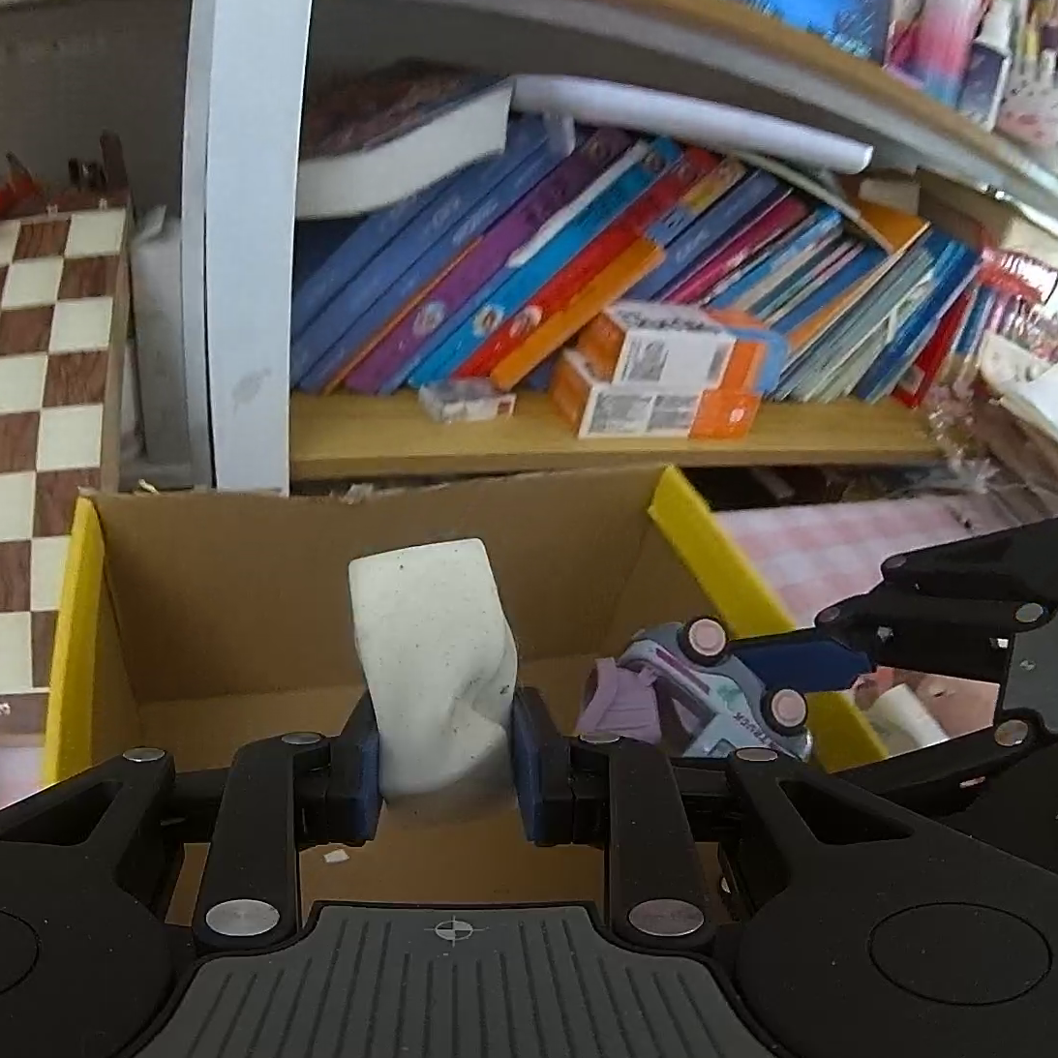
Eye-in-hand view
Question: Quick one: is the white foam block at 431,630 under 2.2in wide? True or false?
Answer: True

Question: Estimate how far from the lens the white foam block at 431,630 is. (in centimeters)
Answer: 13.6cm

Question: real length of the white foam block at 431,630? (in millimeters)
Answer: 54mm

